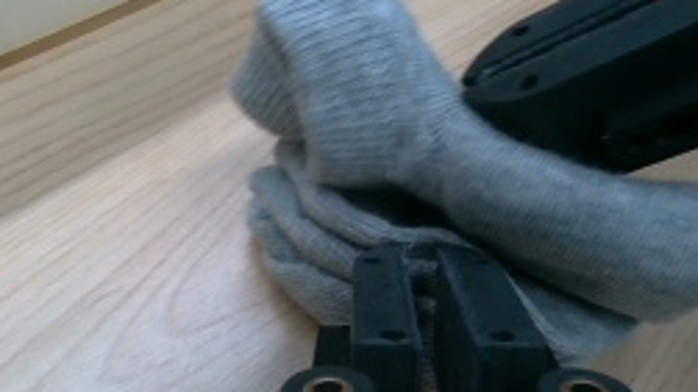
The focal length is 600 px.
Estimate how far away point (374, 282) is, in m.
0.082
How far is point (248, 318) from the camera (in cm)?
12.2
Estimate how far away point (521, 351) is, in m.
0.069
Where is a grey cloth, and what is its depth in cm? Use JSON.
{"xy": [618, 246], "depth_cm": 8.3}
